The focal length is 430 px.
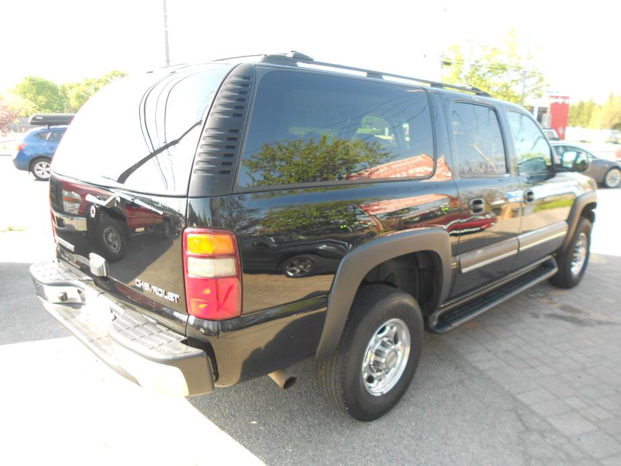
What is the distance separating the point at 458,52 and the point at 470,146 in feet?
110

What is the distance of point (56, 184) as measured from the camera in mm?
2586

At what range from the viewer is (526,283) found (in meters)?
3.88

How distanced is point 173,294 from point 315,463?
45.2 inches

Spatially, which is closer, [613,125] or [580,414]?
[580,414]

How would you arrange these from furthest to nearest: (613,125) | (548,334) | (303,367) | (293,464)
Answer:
(613,125)
(548,334)
(303,367)
(293,464)

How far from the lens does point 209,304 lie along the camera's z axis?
1.78 metres

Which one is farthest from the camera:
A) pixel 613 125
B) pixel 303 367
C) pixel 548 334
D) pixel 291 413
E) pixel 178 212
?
pixel 613 125

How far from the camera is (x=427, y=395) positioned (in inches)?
110

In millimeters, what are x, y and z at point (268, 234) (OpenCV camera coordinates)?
(-182, 7, 1843)

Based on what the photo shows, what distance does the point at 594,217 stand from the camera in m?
5.04

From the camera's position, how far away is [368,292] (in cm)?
245

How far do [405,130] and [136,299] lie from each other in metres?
1.77

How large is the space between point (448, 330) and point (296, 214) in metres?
1.62

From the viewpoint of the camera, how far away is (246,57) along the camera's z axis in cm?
215

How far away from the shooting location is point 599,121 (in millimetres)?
74812

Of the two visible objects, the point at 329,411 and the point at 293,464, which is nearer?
the point at 293,464

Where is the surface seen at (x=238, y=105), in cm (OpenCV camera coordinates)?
(-31, -55, 185)

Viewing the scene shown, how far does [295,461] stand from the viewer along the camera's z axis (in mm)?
2197

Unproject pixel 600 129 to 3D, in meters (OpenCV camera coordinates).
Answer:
(48.69, -17.41, 71.81)

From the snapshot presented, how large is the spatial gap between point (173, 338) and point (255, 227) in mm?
617

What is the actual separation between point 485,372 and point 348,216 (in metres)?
1.80
